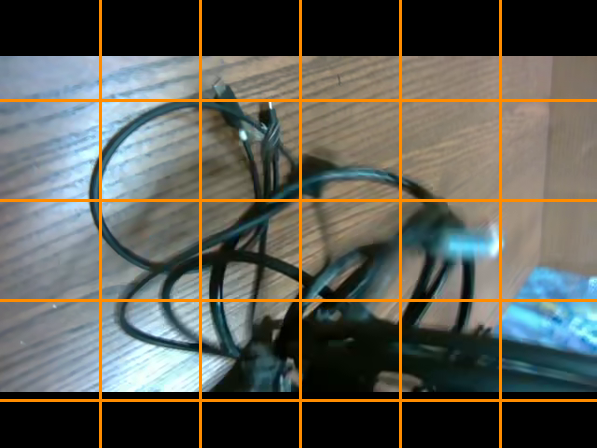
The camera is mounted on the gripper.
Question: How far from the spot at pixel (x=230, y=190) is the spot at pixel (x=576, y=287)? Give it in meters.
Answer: Approximately 0.988 meters

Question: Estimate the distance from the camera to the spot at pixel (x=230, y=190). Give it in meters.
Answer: Approximately 0.204 meters

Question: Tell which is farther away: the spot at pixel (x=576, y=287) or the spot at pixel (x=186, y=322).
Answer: The spot at pixel (x=576, y=287)

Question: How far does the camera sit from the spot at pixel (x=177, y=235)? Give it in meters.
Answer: Approximately 0.185 meters

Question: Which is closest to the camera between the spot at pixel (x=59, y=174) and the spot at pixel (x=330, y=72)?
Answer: The spot at pixel (x=59, y=174)

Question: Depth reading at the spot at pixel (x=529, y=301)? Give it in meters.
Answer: Approximately 0.893 meters

